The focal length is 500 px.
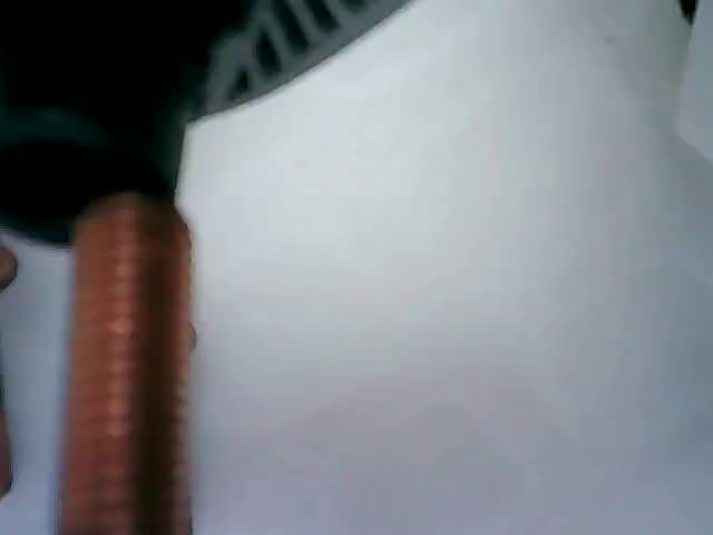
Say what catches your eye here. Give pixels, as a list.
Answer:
- black sleeve (79, 135)

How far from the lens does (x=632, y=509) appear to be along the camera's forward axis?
195 mm

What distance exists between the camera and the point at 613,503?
0.643ft
